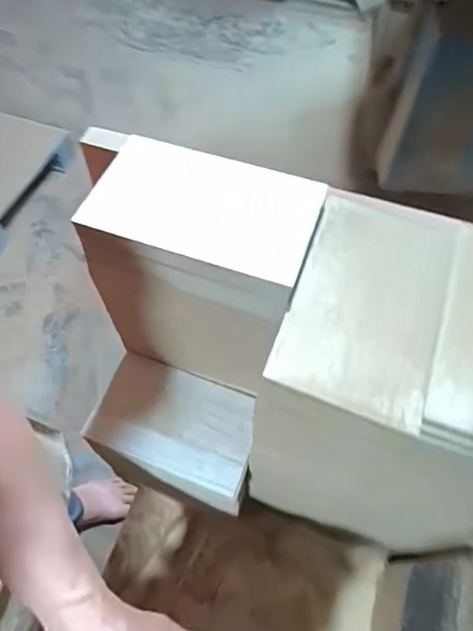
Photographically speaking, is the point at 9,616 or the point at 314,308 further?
the point at 9,616

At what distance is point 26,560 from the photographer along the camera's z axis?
33.3 cm

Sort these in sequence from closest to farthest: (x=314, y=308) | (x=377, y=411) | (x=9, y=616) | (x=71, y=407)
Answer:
1. (x=377, y=411)
2. (x=314, y=308)
3. (x=9, y=616)
4. (x=71, y=407)

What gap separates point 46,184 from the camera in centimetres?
178.8

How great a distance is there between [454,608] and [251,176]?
38.1cm

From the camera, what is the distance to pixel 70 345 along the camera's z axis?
4.840 feet

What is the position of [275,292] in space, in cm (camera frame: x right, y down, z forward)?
(2.6, -1.5, 30.0)

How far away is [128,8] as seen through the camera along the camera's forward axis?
7.313 feet

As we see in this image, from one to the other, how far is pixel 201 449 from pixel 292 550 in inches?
10.24

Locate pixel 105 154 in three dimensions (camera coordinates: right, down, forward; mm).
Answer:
(-112, -137, 389)

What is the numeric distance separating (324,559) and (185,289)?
17.46 inches

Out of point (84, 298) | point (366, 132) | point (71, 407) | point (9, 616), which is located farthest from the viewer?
point (366, 132)

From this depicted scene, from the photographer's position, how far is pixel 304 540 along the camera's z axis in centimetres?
60.3

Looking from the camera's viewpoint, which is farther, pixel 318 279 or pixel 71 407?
pixel 71 407

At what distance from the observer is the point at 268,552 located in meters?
0.599

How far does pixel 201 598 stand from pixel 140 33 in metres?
2.591

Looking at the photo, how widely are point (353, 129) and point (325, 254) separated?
68.44 inches

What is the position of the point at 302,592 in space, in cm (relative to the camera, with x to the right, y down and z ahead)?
(8.3, 34.5, 57.1)

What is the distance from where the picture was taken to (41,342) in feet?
4.855

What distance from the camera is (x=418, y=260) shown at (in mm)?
326

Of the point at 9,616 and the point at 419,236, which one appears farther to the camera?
the point at 9,616

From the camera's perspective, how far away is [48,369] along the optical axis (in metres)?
1.437

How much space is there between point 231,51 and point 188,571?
2645mm
